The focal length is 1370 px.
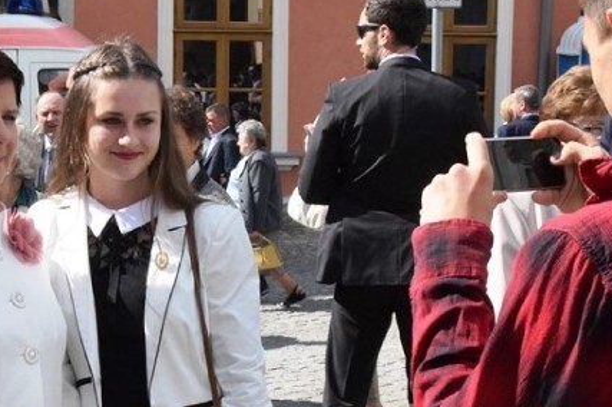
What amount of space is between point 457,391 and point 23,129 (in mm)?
5121

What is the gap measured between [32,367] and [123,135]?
2.07 feet

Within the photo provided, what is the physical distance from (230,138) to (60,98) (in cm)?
562

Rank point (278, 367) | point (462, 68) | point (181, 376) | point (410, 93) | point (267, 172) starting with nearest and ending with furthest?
point (181, 376)
point (410, 93)
point (278, 367)
point (267, 172)
point (462, 68)

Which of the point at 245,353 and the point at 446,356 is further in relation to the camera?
the point at 245,353

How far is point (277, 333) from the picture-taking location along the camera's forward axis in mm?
10805

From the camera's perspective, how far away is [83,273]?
9.33 ft

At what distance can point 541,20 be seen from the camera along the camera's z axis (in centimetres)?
1818

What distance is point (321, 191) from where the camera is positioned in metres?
5.38

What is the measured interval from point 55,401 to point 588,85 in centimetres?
194

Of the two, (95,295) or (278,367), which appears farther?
(278,367)

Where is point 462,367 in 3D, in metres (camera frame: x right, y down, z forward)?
(0.18, 0.19, 1.55)

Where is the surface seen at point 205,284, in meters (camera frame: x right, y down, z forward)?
(-0.21, 0.17, 2.90)

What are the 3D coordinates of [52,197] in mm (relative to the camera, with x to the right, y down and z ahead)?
(-572, -15, 3064)

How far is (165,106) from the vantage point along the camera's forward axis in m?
3.03

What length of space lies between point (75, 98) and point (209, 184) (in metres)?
0.84

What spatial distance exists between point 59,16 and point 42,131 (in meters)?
10.2

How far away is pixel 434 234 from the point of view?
1647mm

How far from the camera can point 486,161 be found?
1714 mm

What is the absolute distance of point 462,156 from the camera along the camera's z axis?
17.3ft

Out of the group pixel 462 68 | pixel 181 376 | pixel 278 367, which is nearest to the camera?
pixel 181 376

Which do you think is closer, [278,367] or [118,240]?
[118,240]

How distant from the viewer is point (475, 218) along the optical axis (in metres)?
1.67
